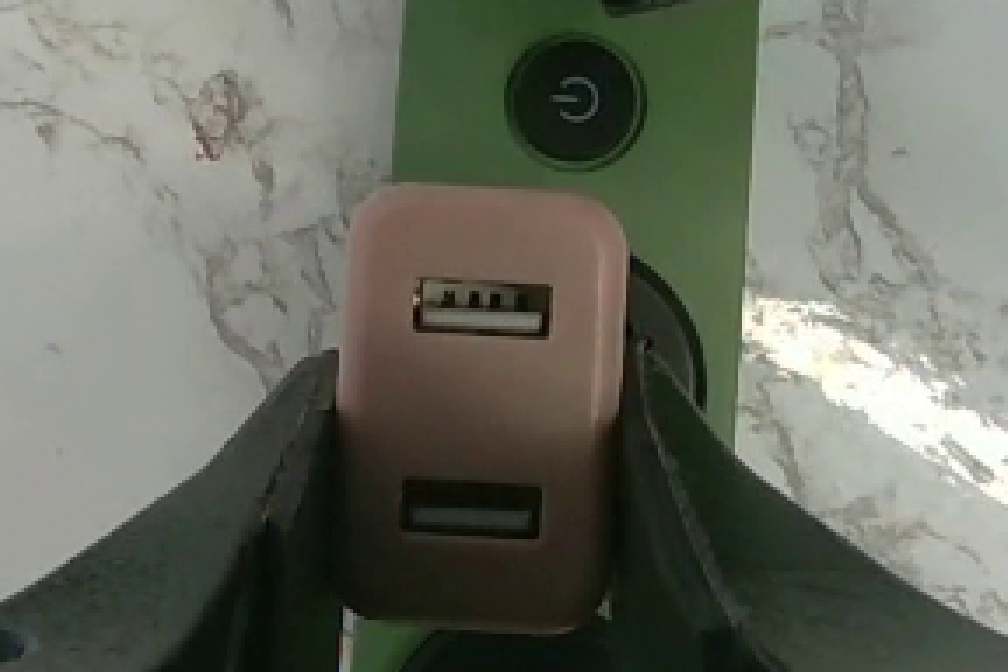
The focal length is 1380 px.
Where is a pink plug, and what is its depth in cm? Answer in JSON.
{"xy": [481, 453], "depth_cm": 12.3}
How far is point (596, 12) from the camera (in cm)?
17.7
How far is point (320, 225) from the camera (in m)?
0.20
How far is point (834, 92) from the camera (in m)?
0.20
